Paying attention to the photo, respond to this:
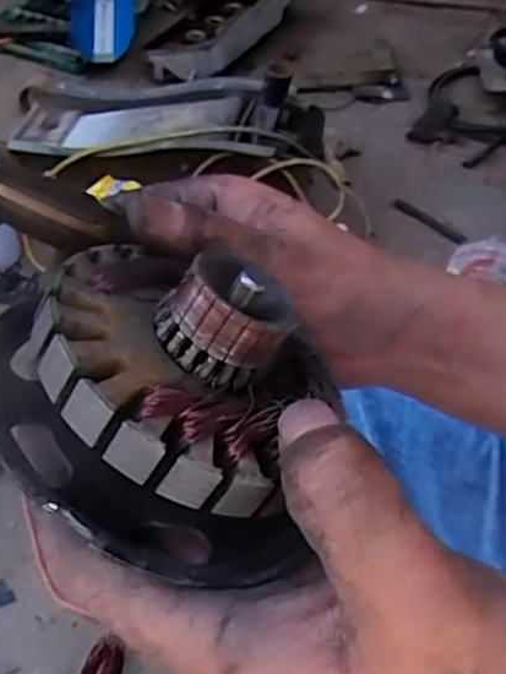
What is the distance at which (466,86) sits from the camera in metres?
1.373

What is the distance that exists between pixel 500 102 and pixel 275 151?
0.511 meters

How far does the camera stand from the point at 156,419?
0.158 meters

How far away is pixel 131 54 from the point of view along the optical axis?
137.3 centimetres

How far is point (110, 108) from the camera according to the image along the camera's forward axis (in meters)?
1.202

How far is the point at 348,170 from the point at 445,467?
2.753ft

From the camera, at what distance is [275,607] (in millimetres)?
159

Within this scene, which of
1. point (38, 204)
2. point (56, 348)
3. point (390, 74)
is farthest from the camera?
point (390, 74)

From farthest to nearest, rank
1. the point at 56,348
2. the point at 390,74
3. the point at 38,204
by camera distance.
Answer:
1. the point at 390,74
2. the point at 38,204
3. the point at 56,348

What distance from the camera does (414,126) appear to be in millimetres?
1288

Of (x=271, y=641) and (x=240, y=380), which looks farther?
(x=240, y=380)

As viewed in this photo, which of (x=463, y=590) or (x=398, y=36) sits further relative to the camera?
(x=398, y=36)

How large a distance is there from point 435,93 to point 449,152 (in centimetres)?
17.9

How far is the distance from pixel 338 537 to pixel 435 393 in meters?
0.164

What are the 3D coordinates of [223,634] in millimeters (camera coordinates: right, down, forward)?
(-7, 64, 156)

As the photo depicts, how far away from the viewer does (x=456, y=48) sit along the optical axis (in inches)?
57.88

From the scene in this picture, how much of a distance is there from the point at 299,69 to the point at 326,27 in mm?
243

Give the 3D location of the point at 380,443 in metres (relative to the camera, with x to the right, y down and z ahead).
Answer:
(0.078, 0.064, 0.439)

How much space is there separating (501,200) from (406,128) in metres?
0.245

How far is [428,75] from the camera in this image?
1405mm

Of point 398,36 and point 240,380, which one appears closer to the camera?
point 240,380

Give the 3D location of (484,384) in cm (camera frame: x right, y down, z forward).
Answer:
(9.3, 1.9, 28.9)

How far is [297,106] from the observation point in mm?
1080
